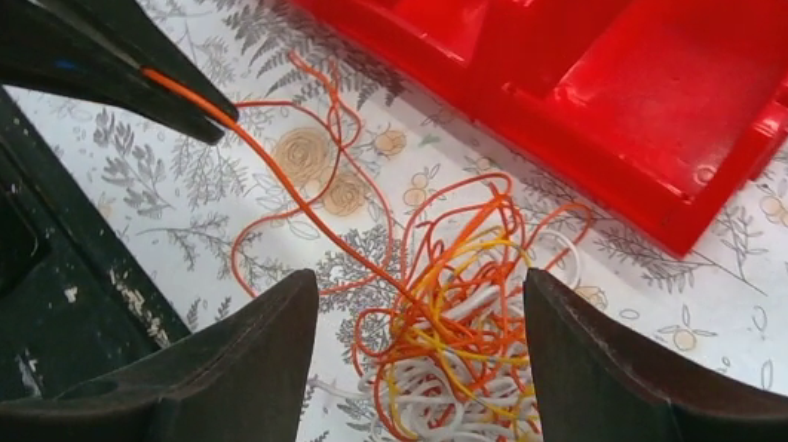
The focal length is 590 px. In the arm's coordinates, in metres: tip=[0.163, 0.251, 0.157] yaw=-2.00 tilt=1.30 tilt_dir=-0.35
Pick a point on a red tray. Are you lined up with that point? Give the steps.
Red tray: at (634, 9)
Going straight down, the gripper lands at: (498, 364)
Offset right in the picture ≈ 0.086 m
Offset up in the picture ≈ 0.193 m
Picture right, in the arm's axes = (cos(yaw), sin(yaw)) = (cos(-2.00), sin(-2.00)) = (-0.416, -0.909)
Picture up, in the arm's axes = (-sin(yaw), cos(yaw)) = (0.909, -0.416)
Move = offset right × picture right + offset up × picture up = 0.086 × (-0.416, -0.909) + 0.193 × (0.909, -0.416) = (0.140, -0.158) m
New position = tip + move = (0.163, 0.251) + (0.140, -0.158) = (0.303, 0.093) m
Distance to move = √(0.140² + (-0.158)²) = 0.211 m
Lined up (within 0.02 m)? 0.211 ≥ 0.02, so no
